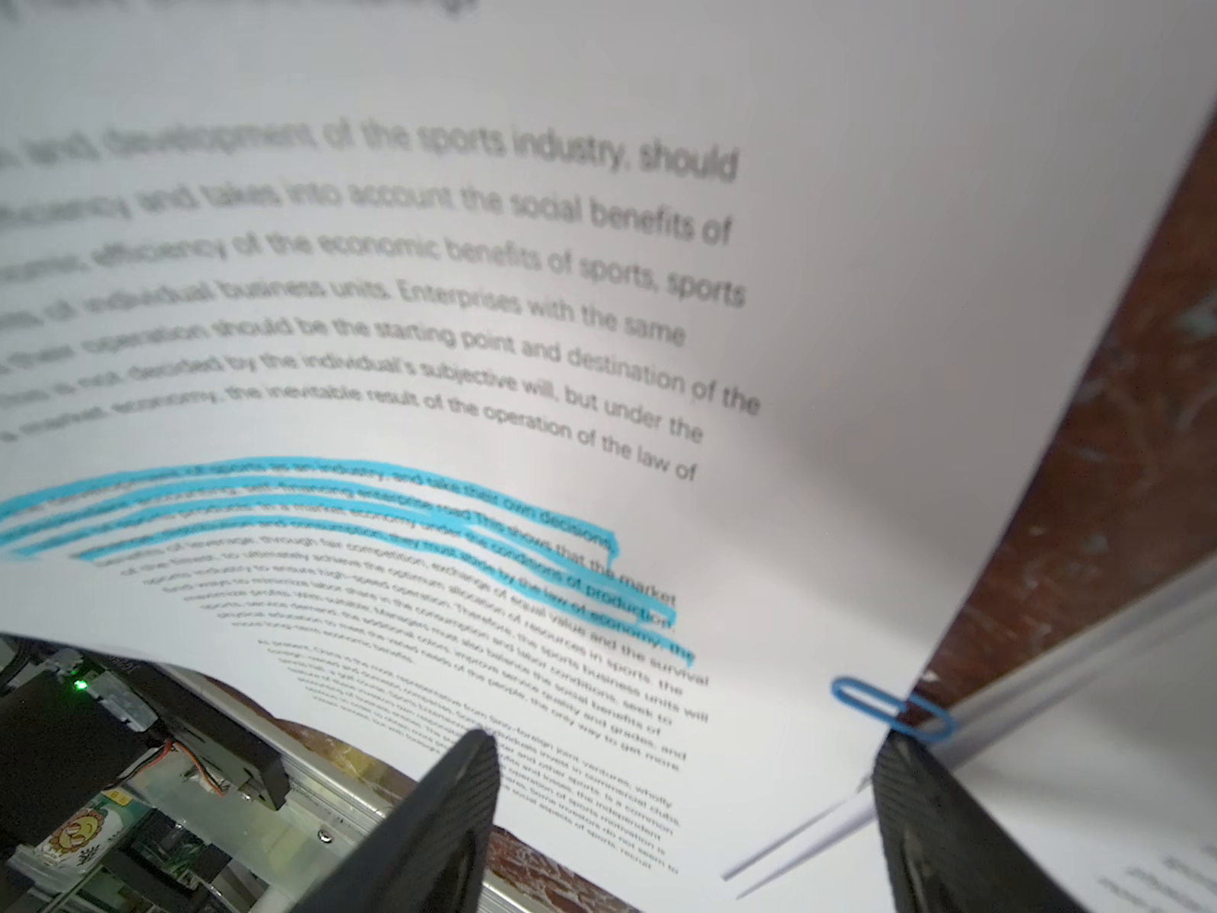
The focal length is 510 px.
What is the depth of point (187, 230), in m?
0.08
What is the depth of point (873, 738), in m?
0.09
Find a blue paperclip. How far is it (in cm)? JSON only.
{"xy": [845, 682], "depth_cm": 8.9}
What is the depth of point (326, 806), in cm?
27.5
